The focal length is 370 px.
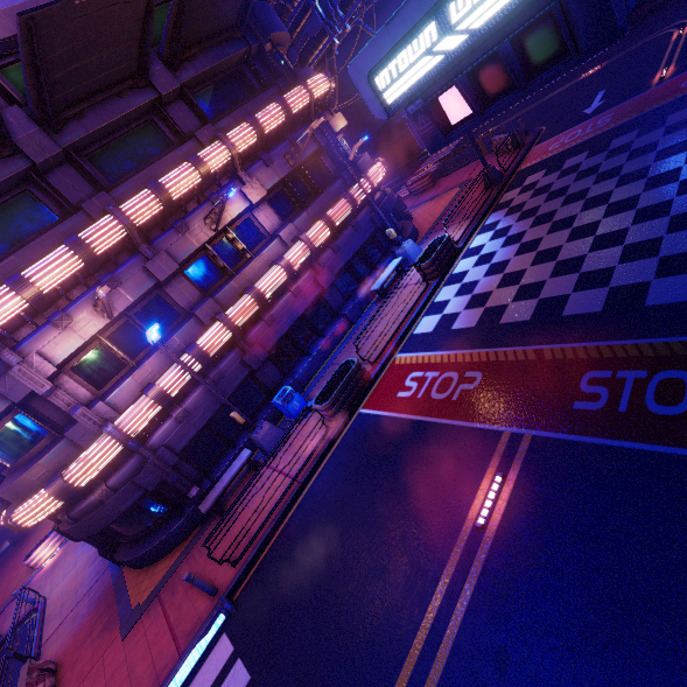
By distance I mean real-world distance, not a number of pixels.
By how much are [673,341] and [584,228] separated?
622 cm

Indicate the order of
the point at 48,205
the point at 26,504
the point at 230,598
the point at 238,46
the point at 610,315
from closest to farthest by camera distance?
the point at 610,315, the point at 230,598, the point at 26,504, the point at 48,205, the point at 238,46

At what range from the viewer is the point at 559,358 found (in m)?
8.83

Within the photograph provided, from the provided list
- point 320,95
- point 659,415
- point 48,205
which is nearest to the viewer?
point 659,415

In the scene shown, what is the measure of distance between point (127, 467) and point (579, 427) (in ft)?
43.3

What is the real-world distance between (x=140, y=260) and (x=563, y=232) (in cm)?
1464

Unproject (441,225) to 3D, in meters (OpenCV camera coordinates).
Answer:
(5.47, -6.55, 20.71)

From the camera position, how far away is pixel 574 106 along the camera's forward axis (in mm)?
21661

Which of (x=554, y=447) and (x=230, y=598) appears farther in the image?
(x=230, y=598)

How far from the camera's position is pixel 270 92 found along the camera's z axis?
16.5m

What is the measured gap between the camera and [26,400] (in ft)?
37.1

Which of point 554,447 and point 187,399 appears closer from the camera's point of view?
point 554,447

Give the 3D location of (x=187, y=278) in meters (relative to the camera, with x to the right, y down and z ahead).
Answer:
(-5.99, -2.50, 14.52)

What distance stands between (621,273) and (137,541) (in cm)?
1808

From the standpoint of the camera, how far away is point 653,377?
276 inches

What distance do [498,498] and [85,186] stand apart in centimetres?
1534

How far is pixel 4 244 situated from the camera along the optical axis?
38.4ft

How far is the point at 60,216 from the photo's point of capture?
12.4 meters

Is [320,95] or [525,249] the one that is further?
[320,95]

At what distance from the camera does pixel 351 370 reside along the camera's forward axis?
512 inches

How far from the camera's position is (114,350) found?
12720 mm

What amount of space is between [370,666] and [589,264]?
36.7 ft

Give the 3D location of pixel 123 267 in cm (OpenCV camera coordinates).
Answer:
(-743, -255, 1284)
